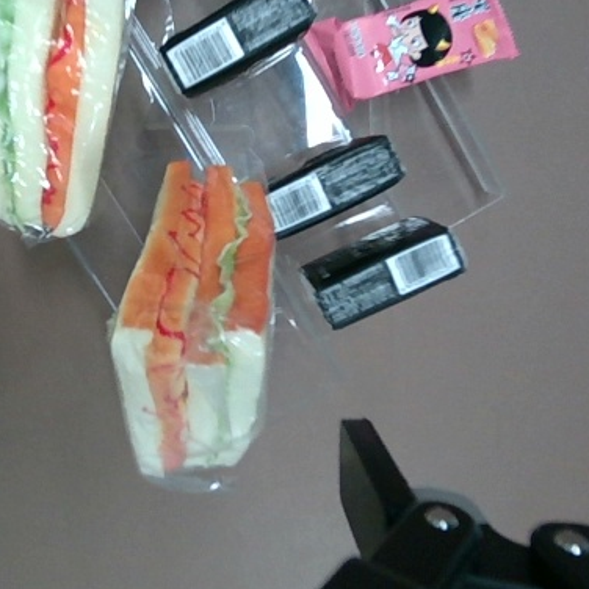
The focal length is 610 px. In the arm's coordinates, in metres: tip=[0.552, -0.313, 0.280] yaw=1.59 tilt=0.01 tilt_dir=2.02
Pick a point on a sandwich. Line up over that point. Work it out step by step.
Sandwich: at (191, 318)
Going straight down, the gripper lands at: (174, 374)
Offset right in the image ≈ 0.006 m
Offset up in the image ≈ 0.017 m
Image right, in the arm's axes = (cos(yaw), sin(yaw)) = (cos(1.59), sin(1.59)) = (-0.019, 1.000)
Image up, in the arm's axes = (-sin(yaw), cos(yaw)) = (-1.000, -0.019)
Move = offset right × image right + offset up × image up = 0.006 × (-0.019, 1.000) + 0.017 × (-1.000, -0.019) = (-0.017, 0.006) m
New position = tip + move = (0.552, -0.313) + (-0.017, 0.006) = (0.535, -0.307) m
Length of the move = √((-0.017)² + 0.006²) = 0.018 m
Lined up before moving (within 0.02 m)? 0.018 < 0.02, so yes
